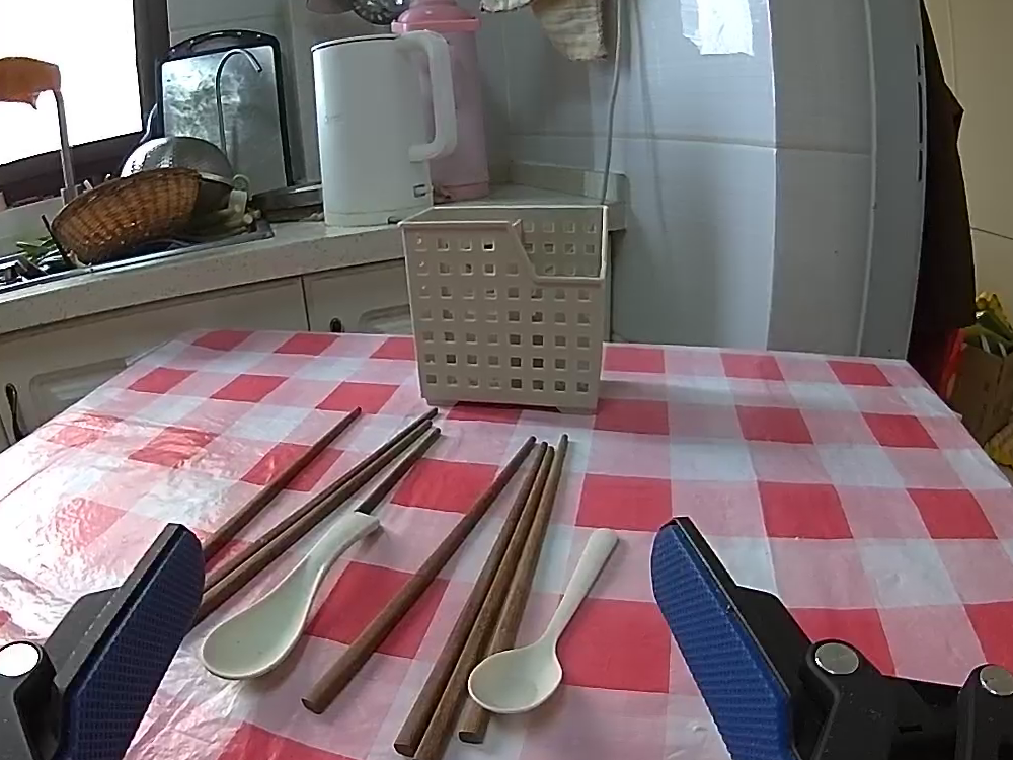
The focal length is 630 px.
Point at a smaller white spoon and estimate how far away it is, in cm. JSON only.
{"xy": [508, 682], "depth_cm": 24.1}
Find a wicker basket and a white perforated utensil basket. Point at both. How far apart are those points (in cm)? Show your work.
Wicker basket: at (136, 211), depth: about 72.3 cm
White perforated utensil basket: at (508, 289), depth: about 45.0 cm
Gap across the image: about 45.8 cm
Depth gap = 72.3 - 45.0 = 27.3 cm
Total distance = sqrt(gap across the image^2 + depth gap^2) = sqrt(45.8^2 + 27.3^2) = 53.3 cm
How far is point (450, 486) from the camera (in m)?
0.39
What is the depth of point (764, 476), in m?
0.36
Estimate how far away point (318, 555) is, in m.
0.31
